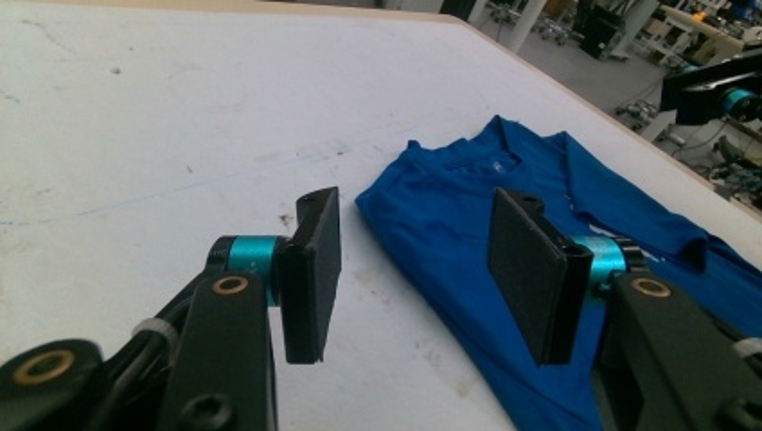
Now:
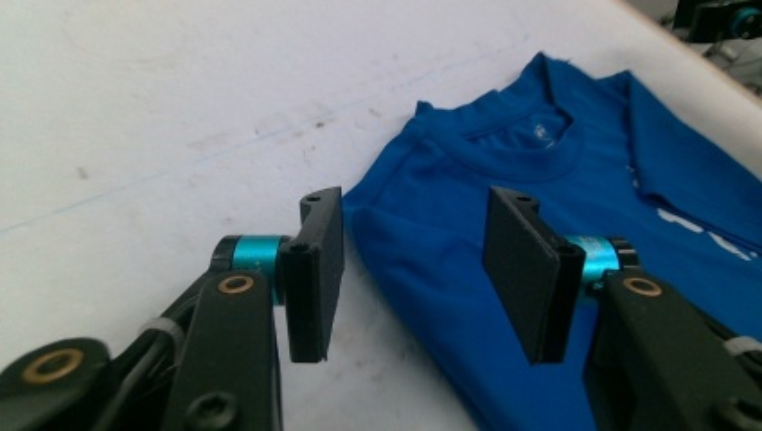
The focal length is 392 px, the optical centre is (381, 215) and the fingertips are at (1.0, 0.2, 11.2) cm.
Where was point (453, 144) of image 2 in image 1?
[435, 169]
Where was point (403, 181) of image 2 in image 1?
[399, 189]
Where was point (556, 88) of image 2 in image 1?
[509, 140]
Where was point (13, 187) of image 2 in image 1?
[149, 173]
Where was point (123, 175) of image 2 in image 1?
[214, 172]
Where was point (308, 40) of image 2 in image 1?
[329, 101]
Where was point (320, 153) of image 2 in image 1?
[341, 170]
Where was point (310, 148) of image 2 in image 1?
[334, 166]
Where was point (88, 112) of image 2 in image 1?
[189, 135]
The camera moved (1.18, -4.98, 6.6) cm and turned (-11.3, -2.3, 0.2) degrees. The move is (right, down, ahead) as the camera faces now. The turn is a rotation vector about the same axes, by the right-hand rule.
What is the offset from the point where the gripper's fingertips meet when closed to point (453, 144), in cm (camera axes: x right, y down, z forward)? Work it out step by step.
Same point in image 1: (435, 169)
Lens distortion: small
With the camera's turn undone = (435, 169) rotated by (11.3, 2.3, -0.2) degrees = (454, 87)
Parallax in y = 87 − 144 = -57 px
Pixels from centre = 87 − 215 = -128 px
Depth = (focal length × move down − pixels from centre × move ahead) / parallax = (392 × (-4.98) − (-128) × 6.6) / (-57) = (-1952.16 − (-844.8)) / (-57) = -1107.36 / (-57) = 19.4 cm
Right of the camera = (x − centre x) × depth / focal length = (453 − 381) × 19.4 / 392 = 3.6 cm
Down from the camera = (y − centre y) × depth / focal length = (144 − 215) × 19.4 / 392 = -3.5 cm
Offset = (right, down, depth) − fingertips = (3.6, -3.5, 19.4) − (1.0, 0.2, 11.2) = (2.6, -3.7, 8.2) cm
Between the fingers? no
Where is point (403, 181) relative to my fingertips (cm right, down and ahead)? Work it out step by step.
Same point in image 1: (399, 189)
Lens distortion: small
With the camera's turn undone = (399, 189) rotated by (11.3, 2.3, -0.2) degrees = (415, 109)
Parallax in y = 109 − 181 = -72 px
Pixels from centre = 109 − 215 = -106 px
Depth = (focal length × move down − pixels from centre × move ahead) / parallax = (392 × (-4.98) − (-106) × 6.6) / (-72) = (-1952.16 − (-699.6)) / (-72) = -1252.56 / (-72) = 17.4 cm
Right of the camera = (x − centre x) × depth / focal length = (403 − 381) × 17.4 / 392 = 1.0 cm
Down from the camera = (y − centre y) × depth / focal length = (181 − 215) × 17.4 / 392 = -1.5 cm
Offset = (right, down, depth) − fingertips = (1.0, -1.5, 17.4) − (1.0, 0.2, 11.2) = (0.0, -1.7, 6.2) cm
Between the fingers? no
